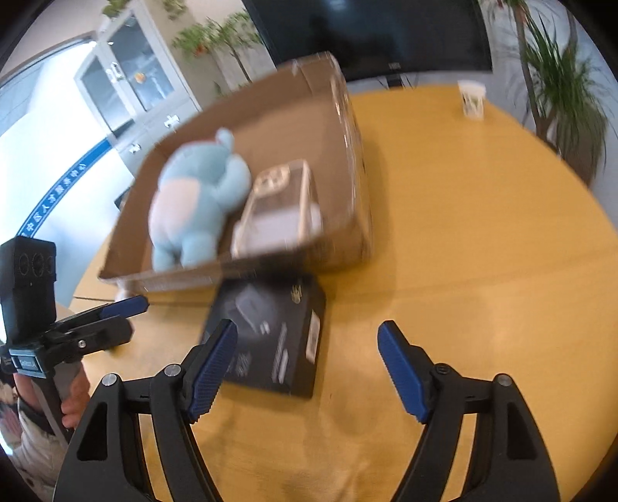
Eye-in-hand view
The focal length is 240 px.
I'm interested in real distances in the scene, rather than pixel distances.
What distance is there between the point at (x=312, y=429) and the point at (x=491, y=237)?
Answer:
Around 10.3 inches.
nearer the camera? the point at (x=225, y=428) or the point at (x=491, y=237)
Answer:
The point at (x=225, y=428).
I want to know how far the point at (x=408, y=331) is from the camera.
Answer:
Around 7.2 inches.
Measure how far the point at (x=501, y=302) and the point at (x=202, y=246) are from each other.
Answer:
Around 12.6 inches.
